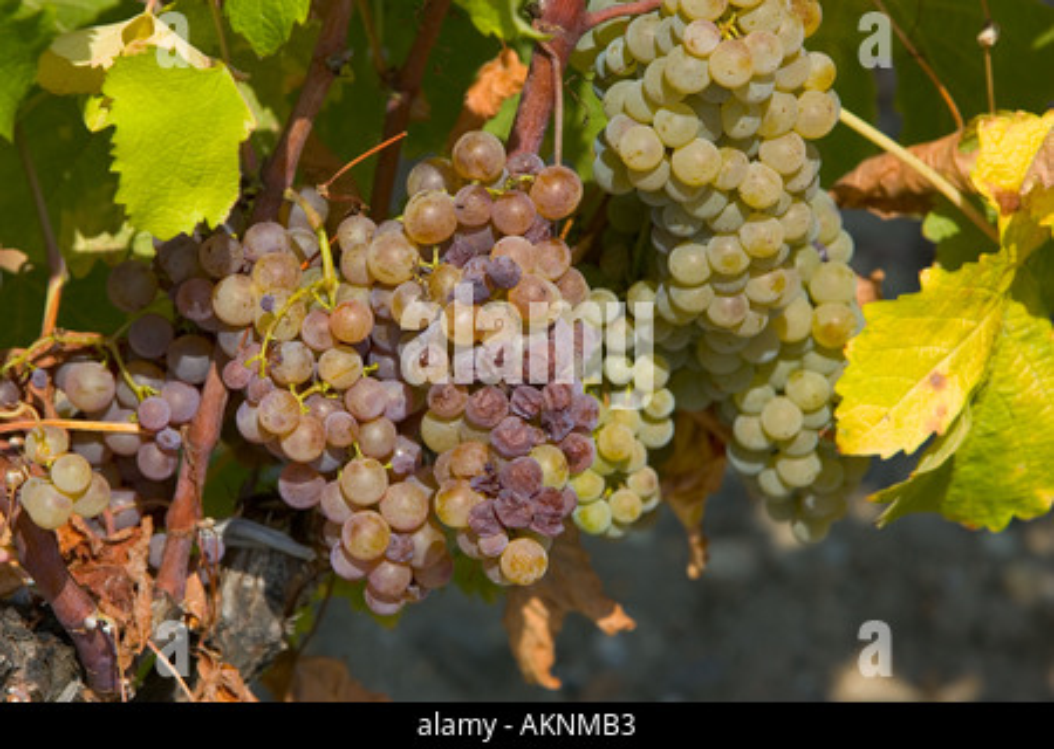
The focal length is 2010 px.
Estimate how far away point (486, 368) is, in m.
0.530
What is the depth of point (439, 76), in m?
0.695
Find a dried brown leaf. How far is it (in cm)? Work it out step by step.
Location: (556, 605)
Edge pixels: (521, 670), (589, 555)
Apparent size = √((589 - 521)² + (670 - 555)²) = 134 px
Actual size ≈ 4.6 cm
Depth = focal length · actual size / apparent size = 2010 · 4.6 / 134 = 69.0 cm
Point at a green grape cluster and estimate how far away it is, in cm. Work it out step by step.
Location: (624, 420)
Edge pixels: (619, 537), (626, 305)
Apparent size = √((626 - 619)² + (537 - 305)²) = 232 px
Actual size ≈ 7.0 cm
Depth = focal length · actual size / apparent size = 2010 · 7.0 / 232 = 60.6 cm
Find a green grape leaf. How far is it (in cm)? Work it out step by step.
Location: (921, 359)
Edge pixels: (849, 452), (1005, 251)
Apparent size = √((1005 - 849)² + (452 - 251)²) = 254 px
Actual size ≈ 7.4 cm
Depth = focal length · actual size / apparent size = 2010 · 7.4 / 254 = 58.6 cm
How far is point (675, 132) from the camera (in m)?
0.544
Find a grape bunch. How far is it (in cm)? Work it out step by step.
Location: (418, 370)
Edge pixels: (408, 174), (436, 586)
Apparent size = √((436 - 408)² + (586 - 174)²) = 413 px
Actual size ≈ 11.2 cm
Depth = focal length · actual size / apparent size = 2010 · 11.2 / 413 = 54.5 cm
